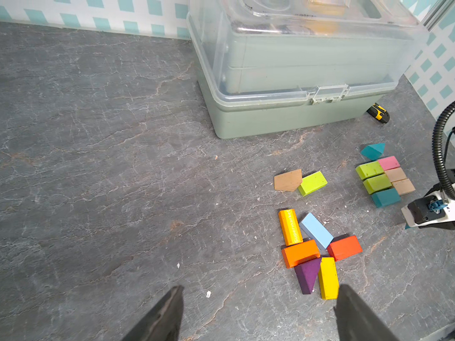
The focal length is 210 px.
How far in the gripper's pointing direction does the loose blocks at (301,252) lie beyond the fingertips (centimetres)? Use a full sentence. The loose blocks at (301,252) lies ahead of the gripper tips, along the gripper axis, by 20.3 centimetres.
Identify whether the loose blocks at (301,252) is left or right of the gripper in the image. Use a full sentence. To center on the loose blocks at (301,252), the arm must translate right.
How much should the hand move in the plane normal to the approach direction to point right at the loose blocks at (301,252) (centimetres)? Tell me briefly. Shift 7.1 centimetres right and 16.8 centimetres down.
